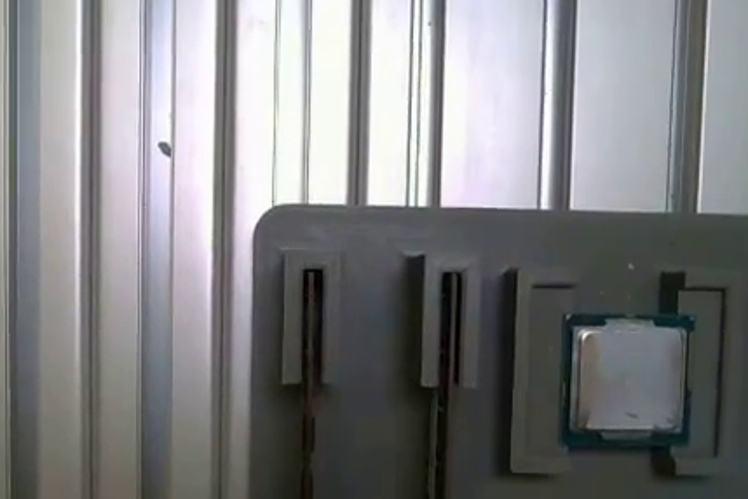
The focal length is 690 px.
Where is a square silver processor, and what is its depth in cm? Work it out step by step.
Position in the image: (630, 360)
Endpoints: (626, 437), (630, 320)
Size in pixels = sqrt((630 - 626)^2 + (437 - 320)^2) = 117 px
Actual size: about 3.3 cm
Distance from the camera = focal length * actual size / size in pixels = 690 * 3.3 / 117 = 19.5 cm
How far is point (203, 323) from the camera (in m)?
0.206
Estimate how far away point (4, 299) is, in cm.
20.5
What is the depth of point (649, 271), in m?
0.200
